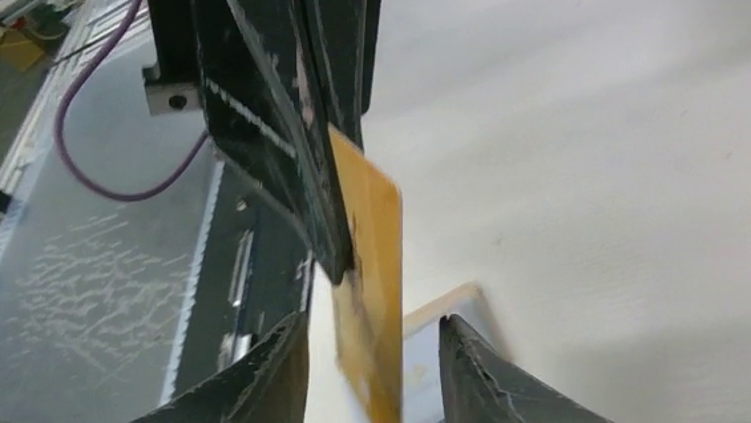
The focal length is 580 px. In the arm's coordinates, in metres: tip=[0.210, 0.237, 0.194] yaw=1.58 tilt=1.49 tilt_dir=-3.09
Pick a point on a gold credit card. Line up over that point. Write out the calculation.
Gold credit card: at (367, 291)
Spot straight below the gripper: (372, 324)
Offset right in the picture ≈ 0.003 m
Offset up in the picture ≈ 0.005 m
Picture right, in the arm's axes = (cos(yaw), sin(yaw)) = (cos(1.58), sin(1.58)) = (-0.009, 1.000)
Picture up, in the arm's axes = (-sin(yaw), cos(yaw)) = (-1.000, -0.009)
Move = offset right × picture right + offset up × picture up = 0.003 × (-0.009, 1.000) + 0.005 × (-1.000, -0.009) = (-0.005, 0.003) m
New position = tip + move = (0.210, 0.237) + (-0.005, 0.003) = (0.205, 0.240) m
Length of the move = √((-0.005)² + 0.003²) = 0.006 m
Already lined up (within 0.02 m)? 0.006 < 0.02, so yes
